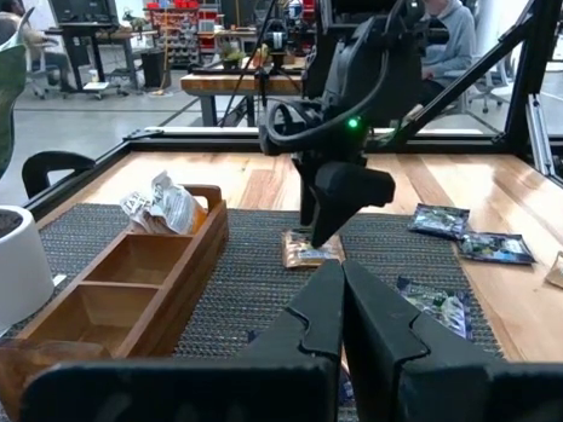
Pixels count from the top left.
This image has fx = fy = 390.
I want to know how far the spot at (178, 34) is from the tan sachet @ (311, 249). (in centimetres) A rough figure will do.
about 415 cm
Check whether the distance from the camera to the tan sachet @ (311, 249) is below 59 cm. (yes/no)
yes
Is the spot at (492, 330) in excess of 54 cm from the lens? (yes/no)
no
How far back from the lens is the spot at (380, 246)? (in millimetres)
about 434 mm
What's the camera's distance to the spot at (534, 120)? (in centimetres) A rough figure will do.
about 64 cm
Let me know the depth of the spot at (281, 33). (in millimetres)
about 1493 mm
